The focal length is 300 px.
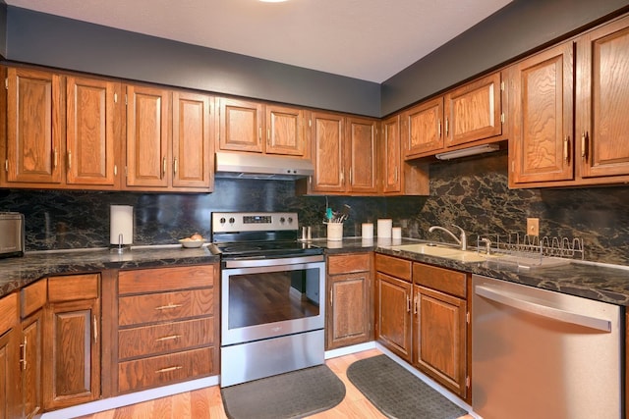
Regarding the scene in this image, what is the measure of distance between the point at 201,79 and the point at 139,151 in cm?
70

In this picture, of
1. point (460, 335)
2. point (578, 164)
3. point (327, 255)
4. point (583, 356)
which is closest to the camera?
point (583, 356)

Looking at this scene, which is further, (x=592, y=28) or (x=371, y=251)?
(x=371, y=251)

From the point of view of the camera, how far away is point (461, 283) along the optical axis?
1822 millimetres

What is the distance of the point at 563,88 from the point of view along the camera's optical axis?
1.59 metres

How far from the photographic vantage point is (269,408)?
185cm

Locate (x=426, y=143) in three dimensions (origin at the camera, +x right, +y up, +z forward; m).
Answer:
(0.92, 0.54, 2.51)

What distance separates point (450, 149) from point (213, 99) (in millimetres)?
1848

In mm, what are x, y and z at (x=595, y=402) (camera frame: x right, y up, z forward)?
(1131, -781, 1228)

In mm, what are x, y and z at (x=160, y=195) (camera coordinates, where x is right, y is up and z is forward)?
(-1252, 112, 2479)

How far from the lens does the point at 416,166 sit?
2.84m

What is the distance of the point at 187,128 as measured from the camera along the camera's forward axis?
2.29m

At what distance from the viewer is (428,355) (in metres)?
2.06

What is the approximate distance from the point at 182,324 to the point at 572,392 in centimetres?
209

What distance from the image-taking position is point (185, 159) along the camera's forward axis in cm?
229

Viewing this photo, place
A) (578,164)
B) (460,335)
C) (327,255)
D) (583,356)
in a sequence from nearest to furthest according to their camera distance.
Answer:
(583,356) < (578,164) < (460,335) < (327,255)

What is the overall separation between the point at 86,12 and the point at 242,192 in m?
1.56

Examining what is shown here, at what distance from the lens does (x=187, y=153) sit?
2.29 m

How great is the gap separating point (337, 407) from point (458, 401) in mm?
751

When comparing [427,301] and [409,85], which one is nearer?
[427,301]

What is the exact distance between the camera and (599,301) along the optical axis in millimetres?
1220

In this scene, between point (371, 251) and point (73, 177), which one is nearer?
point (73, 177)

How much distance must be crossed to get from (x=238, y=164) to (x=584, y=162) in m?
2.10
